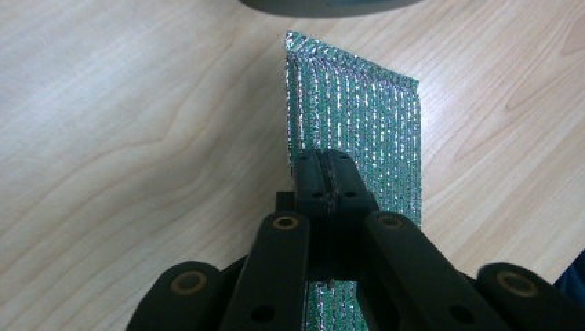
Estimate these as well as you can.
**Question:** Is a glittery green pouch visible? Return a boolean.
**Answer:** true

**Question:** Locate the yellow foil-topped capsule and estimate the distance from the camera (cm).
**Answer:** I can't find the yellow foil-topped capsule in this picture.

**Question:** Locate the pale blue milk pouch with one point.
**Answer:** I can't answer that: there isn't a pale blue milk pouch in the photo.

